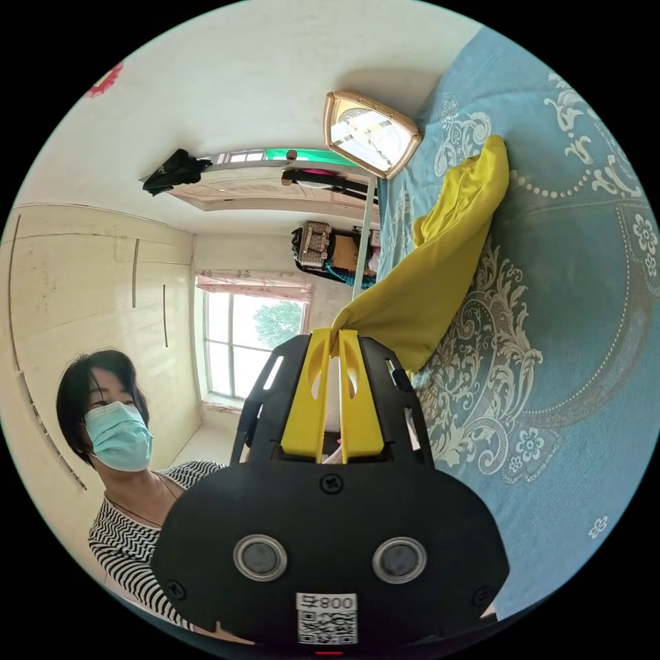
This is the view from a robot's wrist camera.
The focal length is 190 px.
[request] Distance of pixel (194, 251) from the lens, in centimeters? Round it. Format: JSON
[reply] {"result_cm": 304}
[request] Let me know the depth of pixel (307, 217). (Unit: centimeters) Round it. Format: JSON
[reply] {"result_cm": 212}
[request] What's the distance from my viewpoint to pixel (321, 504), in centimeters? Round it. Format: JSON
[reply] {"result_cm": 4}
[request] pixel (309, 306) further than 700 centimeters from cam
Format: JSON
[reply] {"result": false}
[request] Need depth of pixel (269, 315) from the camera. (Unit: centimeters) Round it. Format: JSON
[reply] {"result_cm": 360}
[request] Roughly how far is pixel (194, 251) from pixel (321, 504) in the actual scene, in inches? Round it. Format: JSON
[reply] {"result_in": 173}
